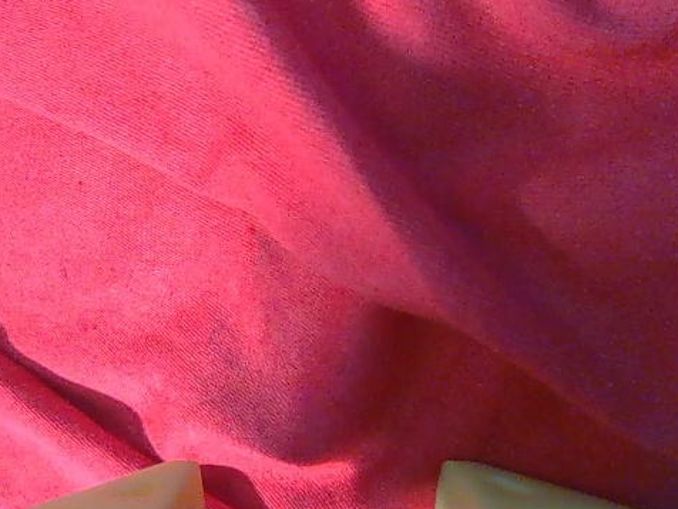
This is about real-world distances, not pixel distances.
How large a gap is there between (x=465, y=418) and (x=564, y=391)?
1.6cm

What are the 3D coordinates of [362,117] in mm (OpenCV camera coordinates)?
(3, -20, 83)

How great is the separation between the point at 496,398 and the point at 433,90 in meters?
0.05

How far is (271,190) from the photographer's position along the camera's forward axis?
0.09 meters

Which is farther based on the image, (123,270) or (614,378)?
(123,270)

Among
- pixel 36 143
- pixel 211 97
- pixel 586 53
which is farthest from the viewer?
pixel 36 143

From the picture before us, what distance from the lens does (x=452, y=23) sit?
7.7 centimetres

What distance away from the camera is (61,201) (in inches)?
4.70

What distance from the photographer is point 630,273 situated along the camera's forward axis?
0.07 metres

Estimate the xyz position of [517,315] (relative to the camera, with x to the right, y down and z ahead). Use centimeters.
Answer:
(2.5, 0.9, 7.8)

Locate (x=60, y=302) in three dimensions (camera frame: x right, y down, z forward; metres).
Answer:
(-0.064, 0.011, 0.124)

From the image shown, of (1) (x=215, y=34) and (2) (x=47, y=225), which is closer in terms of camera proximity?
(1) (x=215, y=34)

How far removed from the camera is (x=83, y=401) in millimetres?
124

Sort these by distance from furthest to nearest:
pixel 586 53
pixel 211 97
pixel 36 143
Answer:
pixel 36 143
pixel 211 97
pixel 586 53

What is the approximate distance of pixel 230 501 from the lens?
0.357 feet

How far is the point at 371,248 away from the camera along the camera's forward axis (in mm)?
81

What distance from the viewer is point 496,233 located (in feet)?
0.26

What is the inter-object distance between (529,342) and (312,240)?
0.04 metres

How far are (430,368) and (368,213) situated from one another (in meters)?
0.03

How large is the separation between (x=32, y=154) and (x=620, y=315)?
12.0 centimetres

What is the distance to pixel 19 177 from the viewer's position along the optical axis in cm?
12.5

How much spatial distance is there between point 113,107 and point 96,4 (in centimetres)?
2.0
